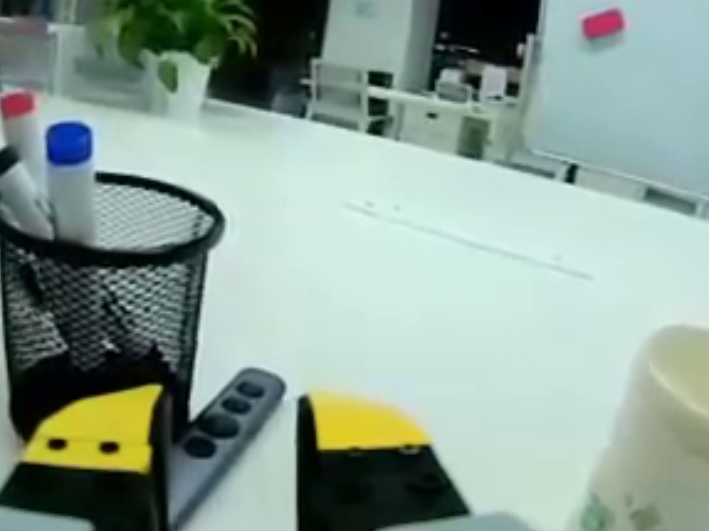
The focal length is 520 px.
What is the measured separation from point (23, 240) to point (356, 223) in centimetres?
43.5

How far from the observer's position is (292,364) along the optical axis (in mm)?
284

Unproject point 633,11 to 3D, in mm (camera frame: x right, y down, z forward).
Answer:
(742, -570, 1066)

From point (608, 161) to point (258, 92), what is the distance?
4.628 meters

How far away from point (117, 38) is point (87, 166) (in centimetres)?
102.6

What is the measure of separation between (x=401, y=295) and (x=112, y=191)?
246 mm

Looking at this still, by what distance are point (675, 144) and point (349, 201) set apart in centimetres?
96.8

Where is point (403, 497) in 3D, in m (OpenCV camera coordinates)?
(0.009, 0.037, 0.077)

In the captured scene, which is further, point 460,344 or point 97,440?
point 460,344

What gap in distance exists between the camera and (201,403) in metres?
0.234

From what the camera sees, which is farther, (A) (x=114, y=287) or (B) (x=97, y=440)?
(A) (x=114, y=287)

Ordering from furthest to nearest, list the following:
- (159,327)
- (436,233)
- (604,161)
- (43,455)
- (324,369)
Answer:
(604,161), (436,233), (324,369), (159,327), (43,455)

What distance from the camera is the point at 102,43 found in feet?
3.245

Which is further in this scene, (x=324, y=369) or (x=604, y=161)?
(x=604, y=161)

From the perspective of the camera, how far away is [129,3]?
2.992 feet

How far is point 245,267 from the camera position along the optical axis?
0.392 meters

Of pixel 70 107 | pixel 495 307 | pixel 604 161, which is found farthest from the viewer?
pixel 604 161

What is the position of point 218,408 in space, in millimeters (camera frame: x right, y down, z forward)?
(-55, 64, 214)

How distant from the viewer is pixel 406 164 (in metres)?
0.937

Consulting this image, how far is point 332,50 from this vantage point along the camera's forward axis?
5699 millimetres

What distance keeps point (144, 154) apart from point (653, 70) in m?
1.175

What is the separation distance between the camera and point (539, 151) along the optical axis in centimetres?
128.4

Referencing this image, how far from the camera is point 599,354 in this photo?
1.168ft
